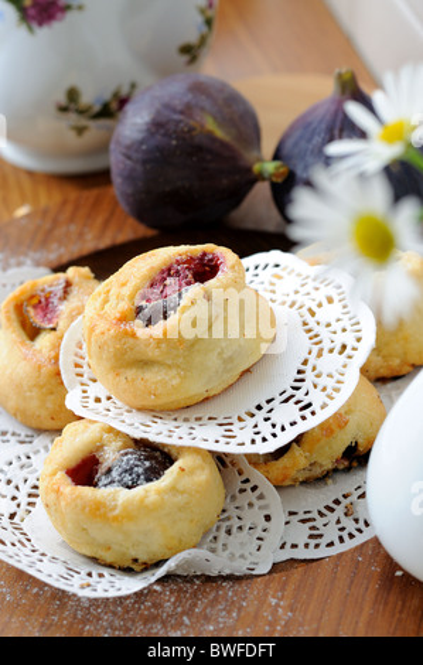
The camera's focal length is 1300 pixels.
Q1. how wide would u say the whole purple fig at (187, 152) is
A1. 0.063 meters

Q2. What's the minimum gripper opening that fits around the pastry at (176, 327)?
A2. 0.061 meters

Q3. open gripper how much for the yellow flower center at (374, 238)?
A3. 0.012 meters

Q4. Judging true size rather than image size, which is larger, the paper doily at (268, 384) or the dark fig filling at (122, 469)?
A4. the paper doily

